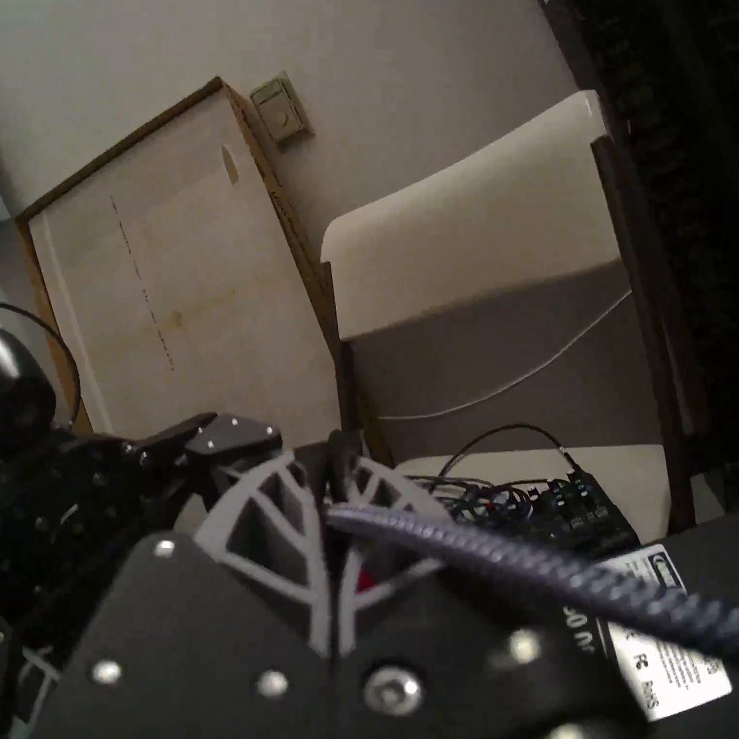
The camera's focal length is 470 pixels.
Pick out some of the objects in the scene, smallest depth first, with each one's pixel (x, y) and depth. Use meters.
1. black electronic device: [573, 513]; 0.435 m
2. black cable bundle: [507, 507]; 0.511 m
3. beige chair: [501, 286]; 0.640 m
4. wall switch: [282, 115]; 0.928 m
5. wooden framed board: [180, 276]; 0.946 m

